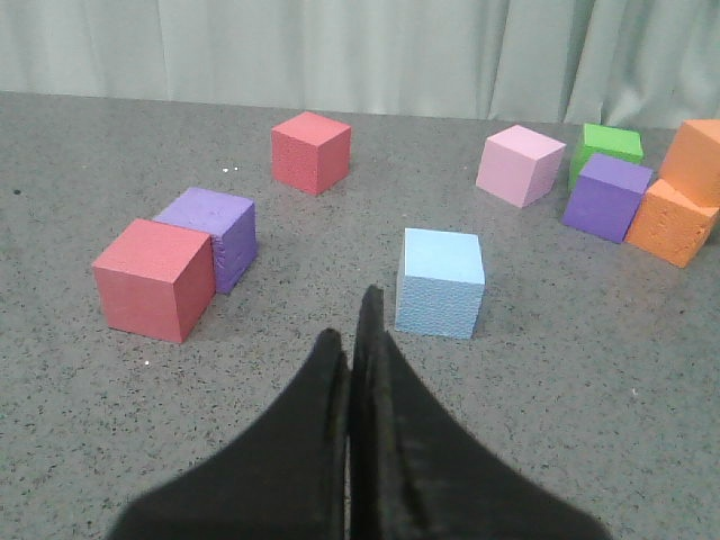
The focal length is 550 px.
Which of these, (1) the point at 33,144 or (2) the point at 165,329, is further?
(1) the point at 33,144

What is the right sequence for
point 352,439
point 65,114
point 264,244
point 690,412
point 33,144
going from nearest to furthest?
1. point 352,439
2. point 690,412
3. point 264,244
4. point 33,144
5. point 65,114

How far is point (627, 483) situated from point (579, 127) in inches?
21.94

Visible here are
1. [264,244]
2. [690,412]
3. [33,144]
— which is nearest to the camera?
[690,412]

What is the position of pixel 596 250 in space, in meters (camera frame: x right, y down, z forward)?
(0.230, 0.005, 0.541)

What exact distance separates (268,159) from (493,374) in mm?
371

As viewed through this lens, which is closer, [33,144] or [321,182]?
[321,182]

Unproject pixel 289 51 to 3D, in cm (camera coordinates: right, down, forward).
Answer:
(-9.3, -25.4, 72.6)

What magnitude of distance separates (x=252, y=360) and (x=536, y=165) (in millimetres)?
346

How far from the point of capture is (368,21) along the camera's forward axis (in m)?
0.707

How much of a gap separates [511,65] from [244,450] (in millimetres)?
750

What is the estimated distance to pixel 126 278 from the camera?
378 mm

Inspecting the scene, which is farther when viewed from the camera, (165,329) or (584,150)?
(584,150)

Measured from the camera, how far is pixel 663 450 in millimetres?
364

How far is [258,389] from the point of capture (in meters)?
0.380

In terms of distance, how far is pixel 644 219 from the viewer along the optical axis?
0.533 metres

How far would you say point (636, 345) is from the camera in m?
0.438

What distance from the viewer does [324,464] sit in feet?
0.209

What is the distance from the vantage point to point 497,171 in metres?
0.597

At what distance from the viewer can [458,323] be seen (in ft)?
1.391

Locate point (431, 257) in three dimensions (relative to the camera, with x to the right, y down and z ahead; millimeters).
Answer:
(54, 9, 419)

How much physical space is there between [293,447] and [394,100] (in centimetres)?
73.7
